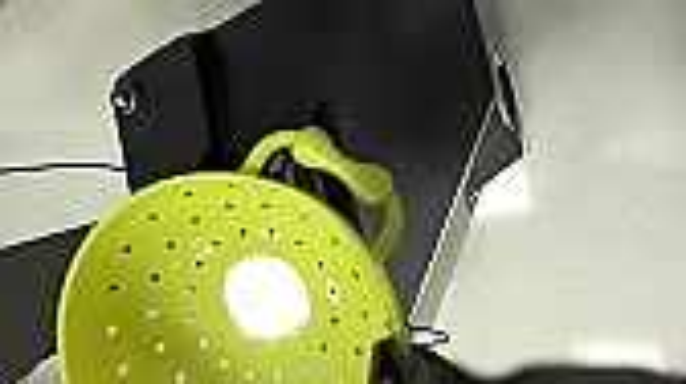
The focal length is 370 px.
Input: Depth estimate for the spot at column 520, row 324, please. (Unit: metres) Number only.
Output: 0.707
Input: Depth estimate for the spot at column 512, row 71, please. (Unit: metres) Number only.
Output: 0.644
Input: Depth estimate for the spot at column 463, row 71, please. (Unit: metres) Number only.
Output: 0.405
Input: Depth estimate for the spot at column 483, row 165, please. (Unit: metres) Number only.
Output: 0.443
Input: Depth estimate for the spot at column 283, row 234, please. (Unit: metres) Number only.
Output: 0.149
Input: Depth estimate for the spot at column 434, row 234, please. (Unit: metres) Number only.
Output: 0.432
